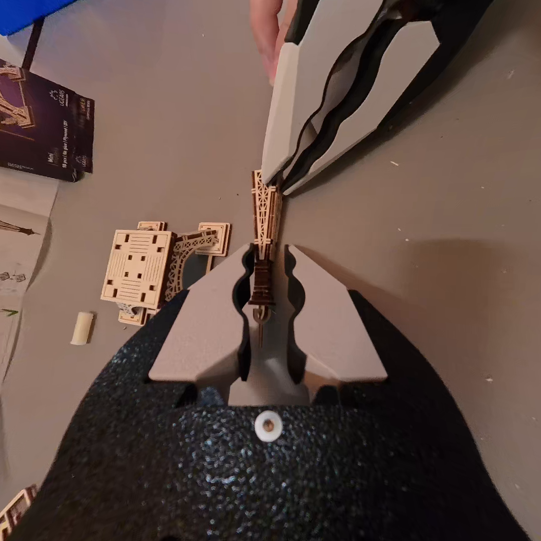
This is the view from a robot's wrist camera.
> Estimate the distance from the camera to the grey table at (x=410, y=263).
(A) 10.7 inches
(B) 5.2 inches
(B)
> Need to know how much deeper the small pale cylinder at (x=82, y=328) is than pixel (x=244, y=297).
(A) 0.4 inches
(B) 1.6 inches
(C) 0.8 inches
(D) 3.1 inches
(D)
> please estimate depth for pixel (x=148, y=98)
(A) 12.1 inches
(B) 17.1 inches
(C) 8.6 inches
(C)
> From the camera, how far is pixel (x=319, y=316)?
(A) 5.4 inches
(B) 3.3 inches
(C) 2.0 inches
(B)
> Check the photo: how much farther is pixel (x=113, y=216) than pixel (x=147, y=272)?
(A) 2.7 inches
(B) 4.9 inches
(A)
> distance camera pixel (x=149, y=91)
(A) 4.2 inches
(B) 8.7 inches
(B)
> How far does the camera sit from pixel (x=482, y=501)?
(A) 1.7 inches
(B) 0.8 inches
(C) 0.4 inches
(A)
